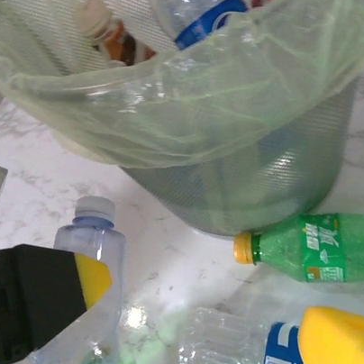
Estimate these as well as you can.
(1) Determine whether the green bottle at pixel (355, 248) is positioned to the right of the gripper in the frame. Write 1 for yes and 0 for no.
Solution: 1
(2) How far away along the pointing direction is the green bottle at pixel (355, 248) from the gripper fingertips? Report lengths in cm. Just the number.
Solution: 17.0
